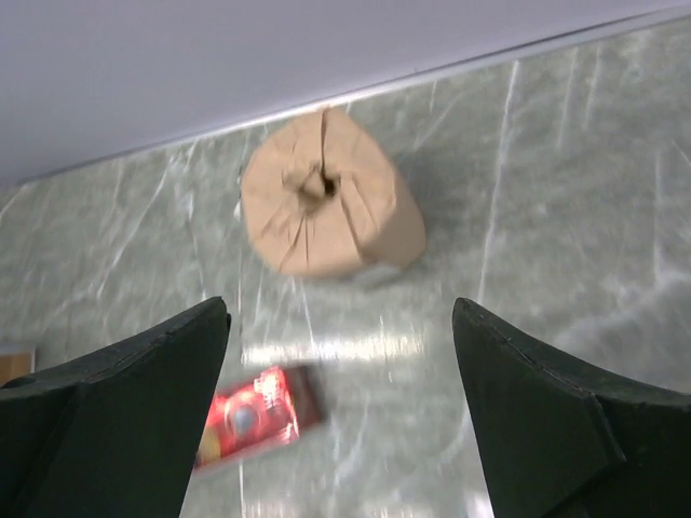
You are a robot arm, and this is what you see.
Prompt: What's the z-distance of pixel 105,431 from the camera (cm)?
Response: 7.7

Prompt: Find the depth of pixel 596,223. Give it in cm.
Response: 31.4

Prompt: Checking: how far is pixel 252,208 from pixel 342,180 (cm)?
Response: 6.5

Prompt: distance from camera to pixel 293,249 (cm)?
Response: 26.6

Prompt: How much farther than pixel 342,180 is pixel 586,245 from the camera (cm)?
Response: 5.0

